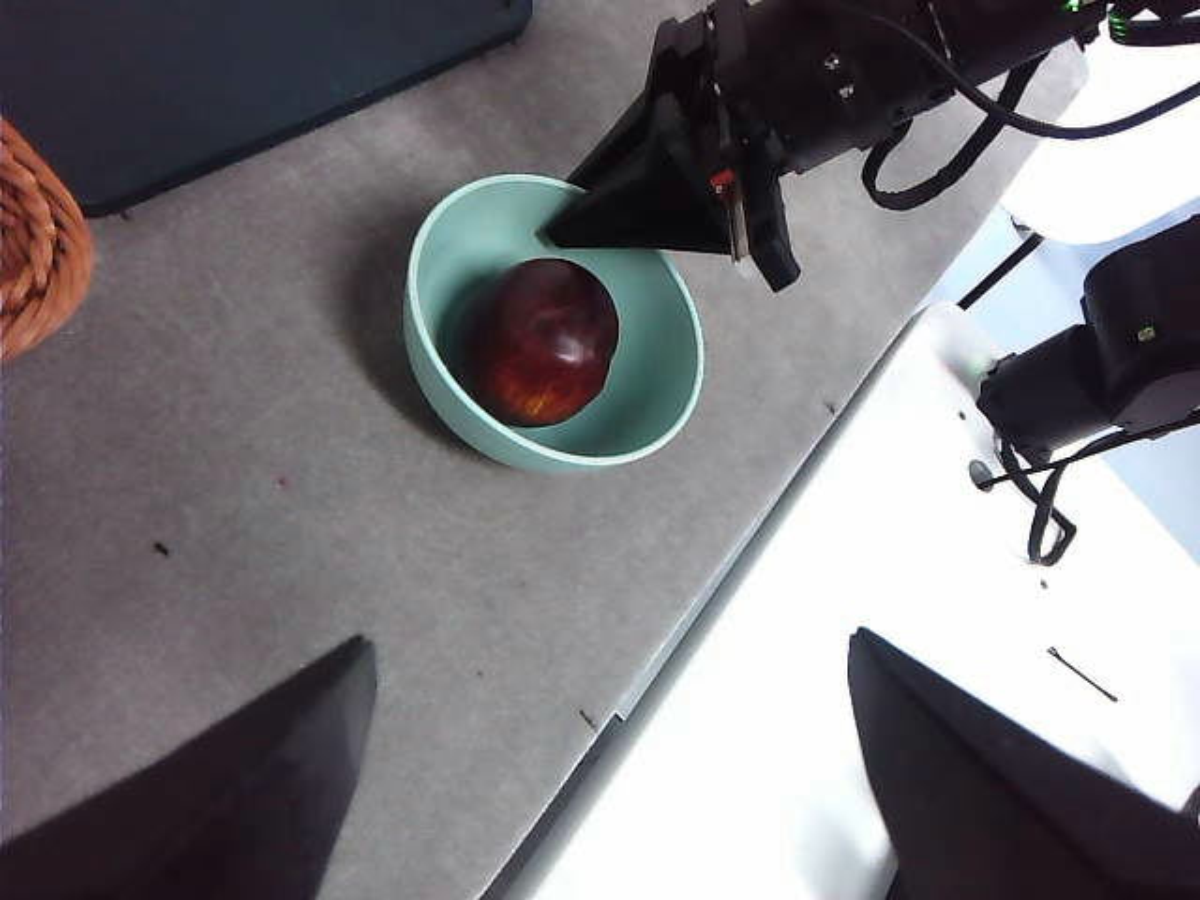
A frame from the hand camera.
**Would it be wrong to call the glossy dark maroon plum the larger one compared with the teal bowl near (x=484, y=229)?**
Yes

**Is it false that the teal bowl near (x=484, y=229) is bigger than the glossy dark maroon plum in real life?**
No

